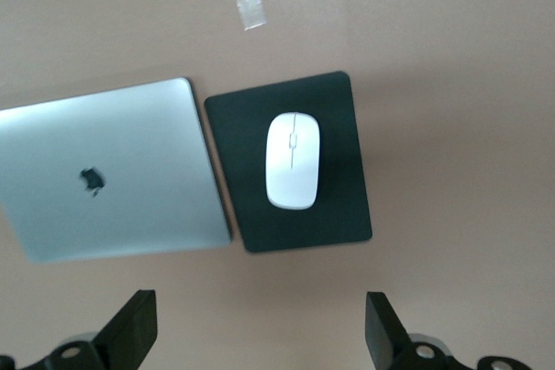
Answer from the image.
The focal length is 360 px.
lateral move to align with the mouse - right: 0.8 in
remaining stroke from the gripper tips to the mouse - 9.0 in
